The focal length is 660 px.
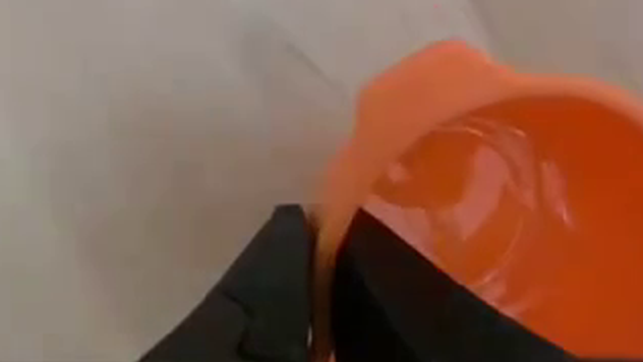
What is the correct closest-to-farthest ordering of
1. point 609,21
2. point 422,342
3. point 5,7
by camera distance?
point 422,342 → point 5,7 → point 609,21

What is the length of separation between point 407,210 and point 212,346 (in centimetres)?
6.8

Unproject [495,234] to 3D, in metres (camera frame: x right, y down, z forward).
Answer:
(0.032, 0.010, 0.129)

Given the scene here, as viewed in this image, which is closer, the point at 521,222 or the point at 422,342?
the point at 422,342

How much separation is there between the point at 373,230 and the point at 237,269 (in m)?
0.024

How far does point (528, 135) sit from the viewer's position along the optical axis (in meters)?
0.125

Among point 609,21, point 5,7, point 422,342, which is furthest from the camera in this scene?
point 609,21

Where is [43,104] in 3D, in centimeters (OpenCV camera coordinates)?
(-5.4, -1.5, 12.3)

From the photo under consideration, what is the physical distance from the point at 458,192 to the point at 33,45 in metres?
0.086

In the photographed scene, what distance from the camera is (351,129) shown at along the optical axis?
13.4cm

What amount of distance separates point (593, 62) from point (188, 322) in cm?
11.0

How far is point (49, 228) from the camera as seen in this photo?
4.90 inches

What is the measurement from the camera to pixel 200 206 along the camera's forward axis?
130 mm

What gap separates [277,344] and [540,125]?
77mm

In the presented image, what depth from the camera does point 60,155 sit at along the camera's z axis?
12.4 cm

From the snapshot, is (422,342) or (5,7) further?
(5,7)

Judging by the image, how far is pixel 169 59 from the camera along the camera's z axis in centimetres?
12.7

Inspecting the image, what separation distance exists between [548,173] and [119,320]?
8.6 centimetres

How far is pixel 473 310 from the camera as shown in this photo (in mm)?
73

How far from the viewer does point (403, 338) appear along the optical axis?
0.218 ft

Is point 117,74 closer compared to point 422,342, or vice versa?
point 422,342

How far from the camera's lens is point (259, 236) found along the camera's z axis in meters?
0.092

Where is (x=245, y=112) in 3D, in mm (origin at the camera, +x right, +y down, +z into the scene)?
(-15, -14, 130)
